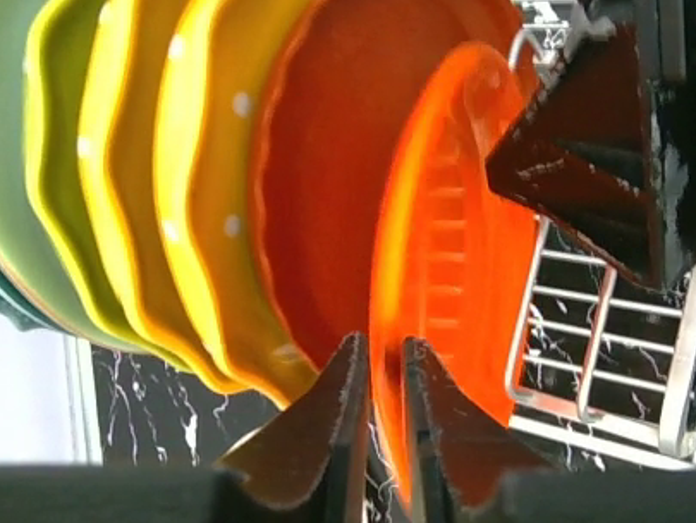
Would the gripper fingertips overshoot the orange plate seen at (358,59) given a forward move of 60 millimetres? Yes or no?
No.
Which way along the left-right axis of the frame is the orange plate seen at (358,59) from the hand?
Left.
